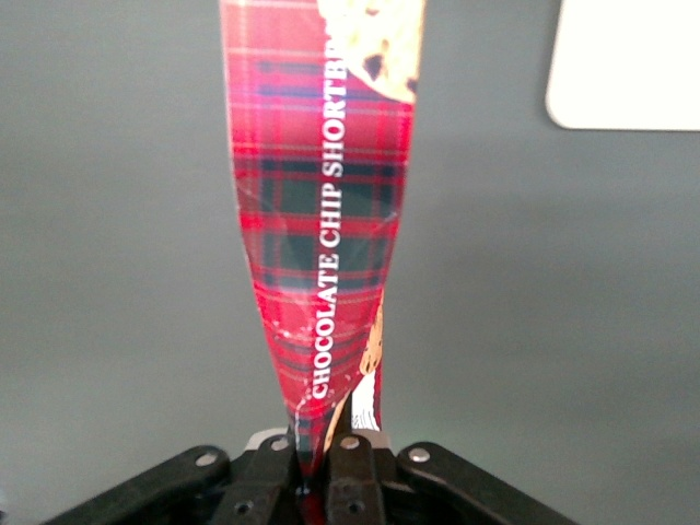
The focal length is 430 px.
> i need the depth for the point at column 253, row 116
About 3.4in
> i need the depth for the box located at column 328, row 207
About 3.7in
> i need the depth for the tray located at column 628, row 67
About 16.6in
> i need the depth for the point at column 569, row 38
About 16.3in
> i need the depth for the point at column 563, row 255
About 20.1in
